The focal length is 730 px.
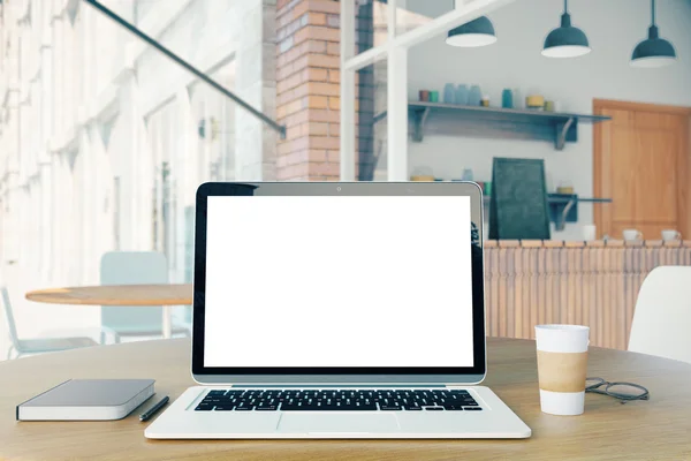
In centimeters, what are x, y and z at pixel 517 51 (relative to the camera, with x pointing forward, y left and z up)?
(593, -141, 146)

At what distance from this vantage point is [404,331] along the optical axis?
3.28ft

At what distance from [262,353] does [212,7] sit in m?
4.86

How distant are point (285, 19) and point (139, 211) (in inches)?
83.1

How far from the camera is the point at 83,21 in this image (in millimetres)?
6711

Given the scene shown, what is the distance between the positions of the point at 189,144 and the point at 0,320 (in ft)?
8.80

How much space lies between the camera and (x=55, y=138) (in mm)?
7270

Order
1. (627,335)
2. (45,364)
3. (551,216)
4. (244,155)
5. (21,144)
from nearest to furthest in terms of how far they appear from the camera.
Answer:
(45,364)
(627,335)
(244,155)
(551,216)
(21,144)

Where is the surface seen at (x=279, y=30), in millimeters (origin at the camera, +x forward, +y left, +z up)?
(4828, 441, 1329)

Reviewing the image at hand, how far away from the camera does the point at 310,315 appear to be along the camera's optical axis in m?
1.01

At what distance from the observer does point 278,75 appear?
4855 mm

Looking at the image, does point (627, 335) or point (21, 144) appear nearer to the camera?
point (627, 335)

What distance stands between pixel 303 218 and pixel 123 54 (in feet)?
17.9

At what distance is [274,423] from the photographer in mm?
811

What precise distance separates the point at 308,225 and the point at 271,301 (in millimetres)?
120

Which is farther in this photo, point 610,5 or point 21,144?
point 21,144

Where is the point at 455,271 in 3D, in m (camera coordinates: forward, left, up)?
(1.02, -0.15, -0.06)

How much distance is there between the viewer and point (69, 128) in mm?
6984

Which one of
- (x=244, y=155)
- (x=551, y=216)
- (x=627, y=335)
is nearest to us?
(x=627, y=335)

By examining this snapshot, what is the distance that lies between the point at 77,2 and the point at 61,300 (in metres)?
5.11

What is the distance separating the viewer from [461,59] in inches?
226

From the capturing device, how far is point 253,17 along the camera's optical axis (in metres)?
4.98

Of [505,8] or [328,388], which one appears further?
[505,8]
